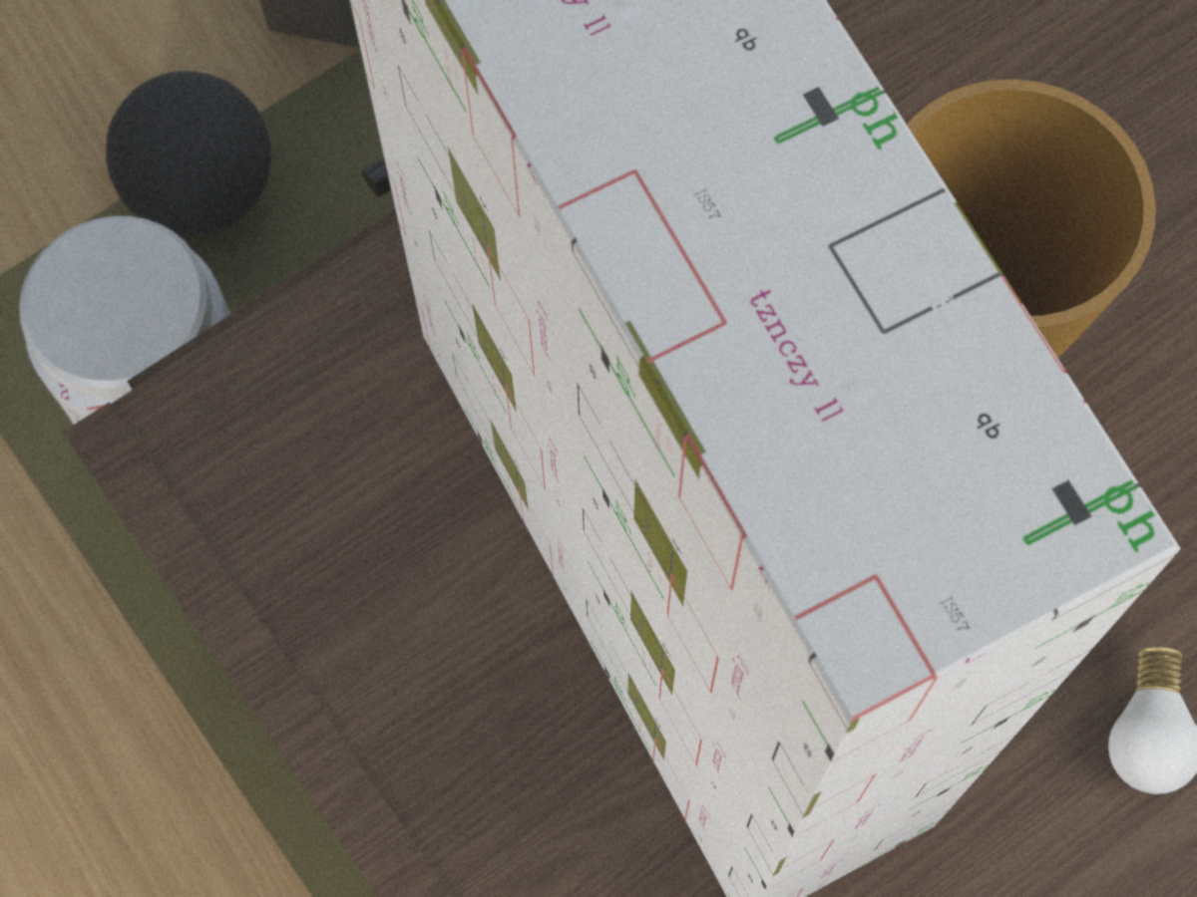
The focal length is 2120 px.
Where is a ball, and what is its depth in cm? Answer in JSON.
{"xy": [189, 152], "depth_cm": 81.9}
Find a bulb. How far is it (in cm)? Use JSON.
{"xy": [1155, 728], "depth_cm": 56.4}
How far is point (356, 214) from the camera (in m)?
0.878
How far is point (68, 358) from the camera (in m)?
0.737
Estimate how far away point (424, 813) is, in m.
0.581
